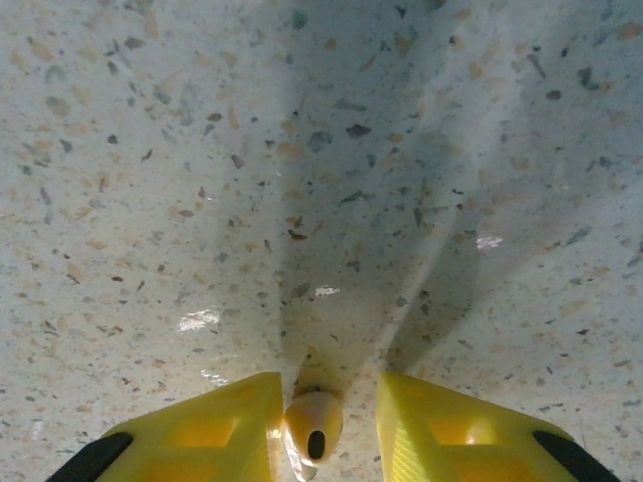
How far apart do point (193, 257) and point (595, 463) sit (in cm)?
7.4

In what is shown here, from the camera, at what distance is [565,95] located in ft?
0.197

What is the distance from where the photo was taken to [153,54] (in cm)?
6.1

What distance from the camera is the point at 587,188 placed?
0.067 metres

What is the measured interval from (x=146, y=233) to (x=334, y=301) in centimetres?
4.0

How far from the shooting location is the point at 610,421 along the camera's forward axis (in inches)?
3.71

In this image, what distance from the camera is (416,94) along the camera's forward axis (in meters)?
0.061

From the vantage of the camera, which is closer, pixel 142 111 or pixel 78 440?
pixel 142 111

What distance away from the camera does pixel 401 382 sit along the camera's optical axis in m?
0.082

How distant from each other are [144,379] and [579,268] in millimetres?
100

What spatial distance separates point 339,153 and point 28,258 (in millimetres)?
69

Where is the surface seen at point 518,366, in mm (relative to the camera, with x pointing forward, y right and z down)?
(88, 44, 27)

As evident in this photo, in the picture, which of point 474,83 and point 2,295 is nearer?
point 474,83

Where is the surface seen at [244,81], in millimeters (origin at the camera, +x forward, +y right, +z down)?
(62, -12, -26)

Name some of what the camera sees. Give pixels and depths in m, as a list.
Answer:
- whitish earbud (313,422): 0.086 m

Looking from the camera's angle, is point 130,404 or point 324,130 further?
point 130,404

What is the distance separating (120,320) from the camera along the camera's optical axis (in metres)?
0.088

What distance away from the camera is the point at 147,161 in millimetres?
70
